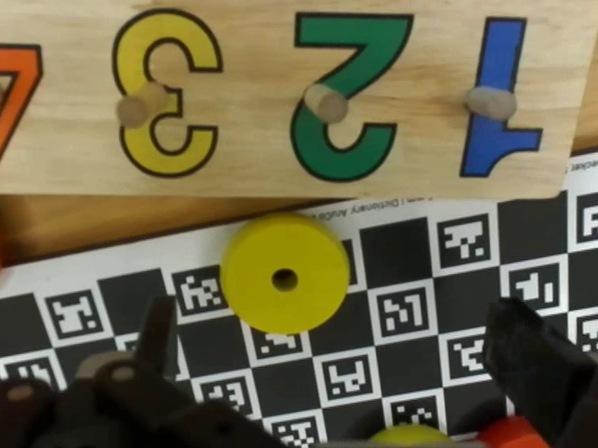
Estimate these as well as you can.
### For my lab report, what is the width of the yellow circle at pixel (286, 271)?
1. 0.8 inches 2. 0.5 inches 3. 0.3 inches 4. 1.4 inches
4

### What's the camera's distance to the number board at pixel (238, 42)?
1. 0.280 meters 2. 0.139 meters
2

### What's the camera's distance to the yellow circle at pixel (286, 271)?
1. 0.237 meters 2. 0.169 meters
2

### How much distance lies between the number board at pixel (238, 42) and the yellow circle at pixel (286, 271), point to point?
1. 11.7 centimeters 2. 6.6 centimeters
2

